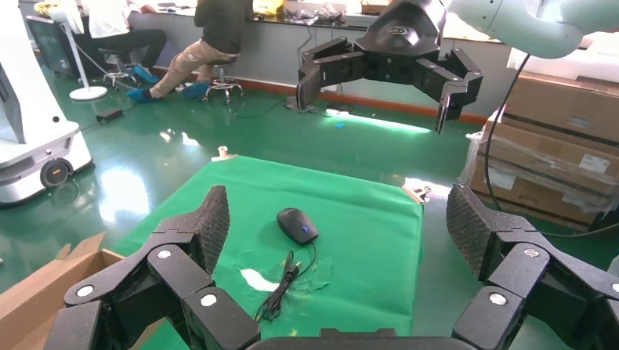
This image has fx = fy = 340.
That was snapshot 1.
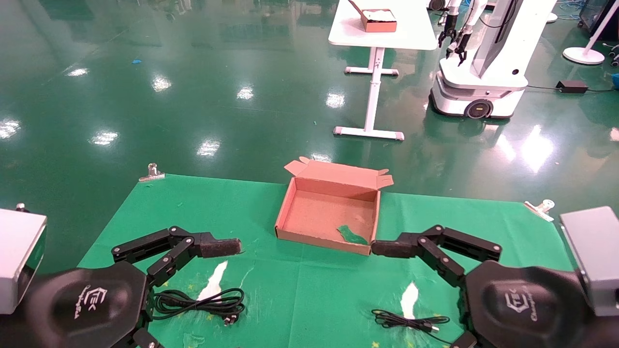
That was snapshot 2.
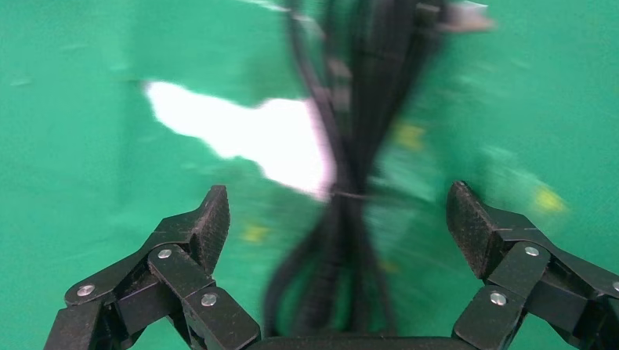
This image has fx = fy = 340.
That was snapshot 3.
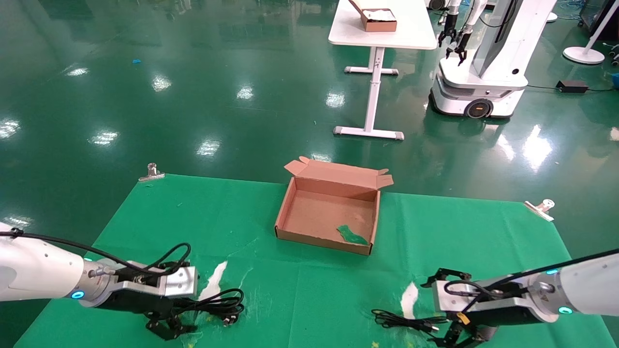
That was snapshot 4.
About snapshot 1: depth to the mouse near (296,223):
70.9 centimeters.
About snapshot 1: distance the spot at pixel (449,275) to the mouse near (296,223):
113.3 centimeters.
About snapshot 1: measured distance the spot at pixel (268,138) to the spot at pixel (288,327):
227.2 centimeters.
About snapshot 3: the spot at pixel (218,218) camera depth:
14.2 centimeters.
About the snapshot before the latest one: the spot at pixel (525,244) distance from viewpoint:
10.5 centimeters.
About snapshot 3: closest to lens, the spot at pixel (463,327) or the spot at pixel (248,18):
The spot at pixel (463,327).
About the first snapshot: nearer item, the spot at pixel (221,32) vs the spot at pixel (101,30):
The spot at pixel (221,32).
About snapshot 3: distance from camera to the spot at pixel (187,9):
16.7 centimeters.
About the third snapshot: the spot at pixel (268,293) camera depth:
17.5 centimeters.
